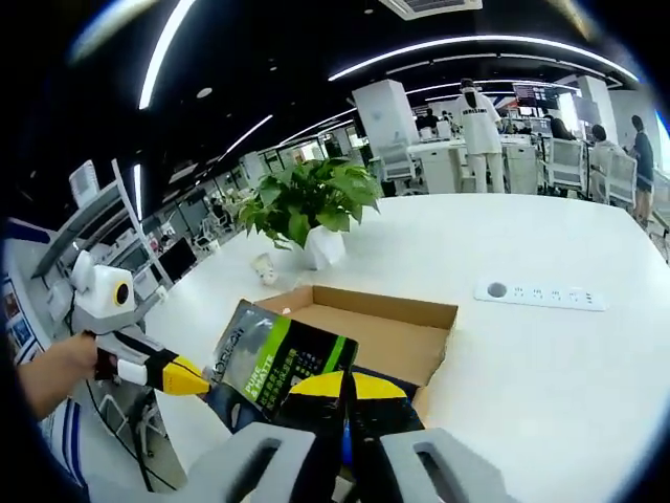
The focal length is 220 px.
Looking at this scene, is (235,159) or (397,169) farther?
(235,159)

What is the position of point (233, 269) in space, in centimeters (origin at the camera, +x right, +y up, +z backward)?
(-50.3, 0.2, -90.6)

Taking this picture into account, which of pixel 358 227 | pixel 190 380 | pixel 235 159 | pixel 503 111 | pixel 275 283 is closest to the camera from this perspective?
pixel 190 380

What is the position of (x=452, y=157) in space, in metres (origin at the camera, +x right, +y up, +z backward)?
(1.464, 1.542, -2.493)

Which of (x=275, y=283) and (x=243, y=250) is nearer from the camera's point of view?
(x=275, y=283)

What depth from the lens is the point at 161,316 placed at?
793 mm

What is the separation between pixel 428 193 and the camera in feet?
9.654

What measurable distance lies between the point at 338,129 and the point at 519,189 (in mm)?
4845

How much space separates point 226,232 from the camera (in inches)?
191.04

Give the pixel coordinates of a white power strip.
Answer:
(539,296)

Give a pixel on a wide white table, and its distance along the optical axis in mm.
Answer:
[523, 368], 211 mm

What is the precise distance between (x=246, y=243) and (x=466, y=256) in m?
1.151

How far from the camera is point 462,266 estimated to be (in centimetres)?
43.9

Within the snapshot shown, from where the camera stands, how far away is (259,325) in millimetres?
173

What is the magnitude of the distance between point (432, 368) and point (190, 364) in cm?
26.3

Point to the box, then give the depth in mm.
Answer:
[367, 331], 332 mm

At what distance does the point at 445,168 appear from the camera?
8.313 ft

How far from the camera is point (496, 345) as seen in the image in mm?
264

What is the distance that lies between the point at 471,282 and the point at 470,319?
3.84 inches

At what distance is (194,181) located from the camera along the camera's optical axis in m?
5.101
